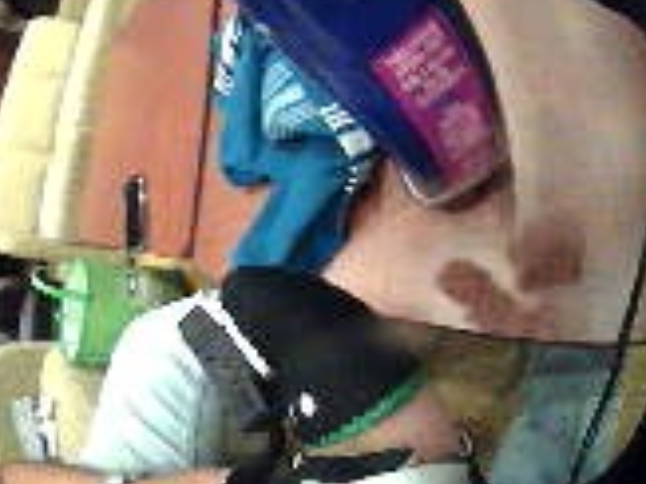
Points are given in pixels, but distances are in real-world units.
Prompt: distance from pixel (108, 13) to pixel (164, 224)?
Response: 157.0 cm

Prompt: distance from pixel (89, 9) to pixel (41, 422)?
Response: 211.5 cm

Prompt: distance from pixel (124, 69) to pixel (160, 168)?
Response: 45.9 cm

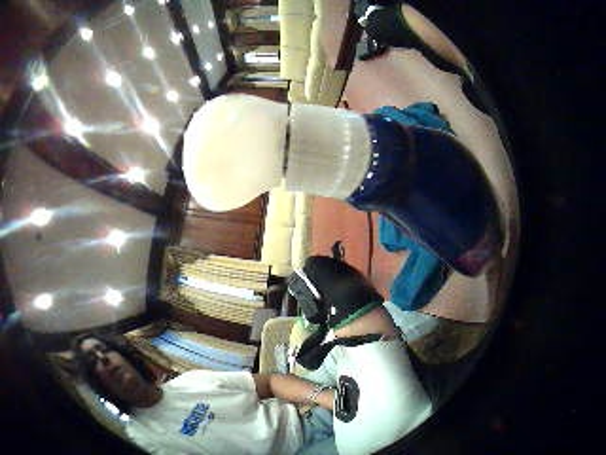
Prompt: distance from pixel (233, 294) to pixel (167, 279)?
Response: 196.1 cm

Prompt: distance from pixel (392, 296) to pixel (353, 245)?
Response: 23.0 cm

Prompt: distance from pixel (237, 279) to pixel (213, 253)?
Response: 89.4 cm

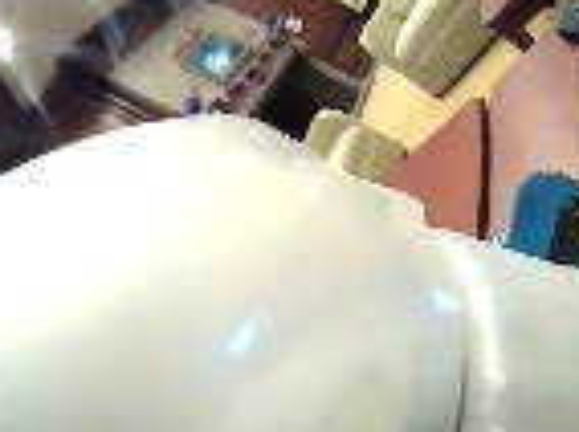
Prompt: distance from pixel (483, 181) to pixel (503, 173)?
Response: 4.4 cm

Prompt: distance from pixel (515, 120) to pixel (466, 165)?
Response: 12.4 cm

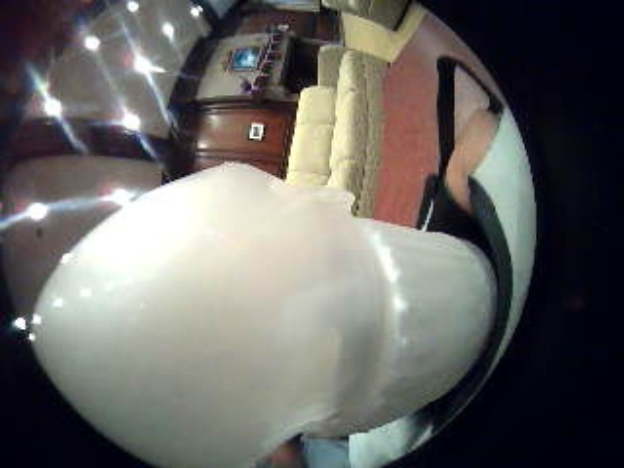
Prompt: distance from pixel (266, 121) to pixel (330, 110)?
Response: 201.6 cm

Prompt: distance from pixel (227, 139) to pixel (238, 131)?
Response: 30.8 cm

